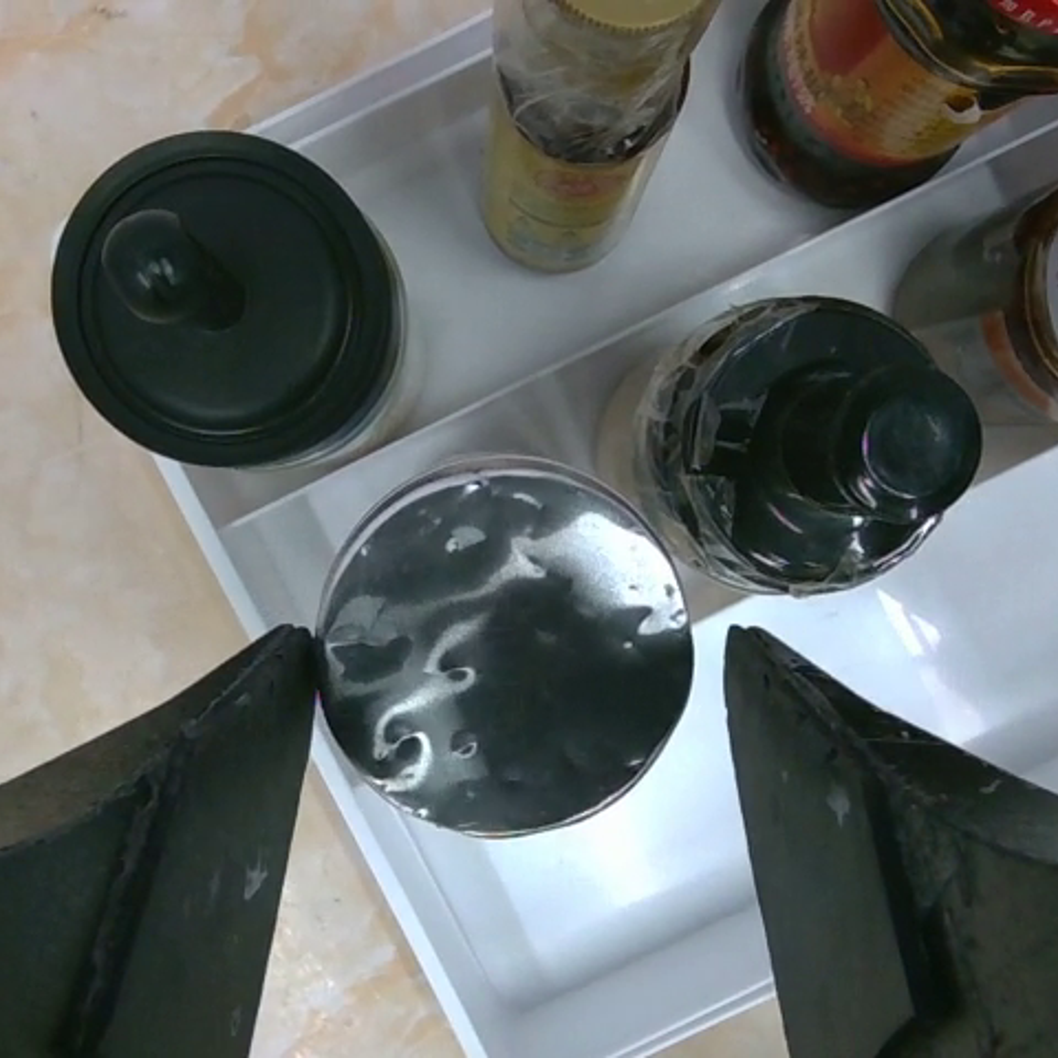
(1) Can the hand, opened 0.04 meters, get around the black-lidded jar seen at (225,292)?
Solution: no
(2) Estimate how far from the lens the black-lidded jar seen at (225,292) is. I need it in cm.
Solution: Maybe 15.9 centimeters.
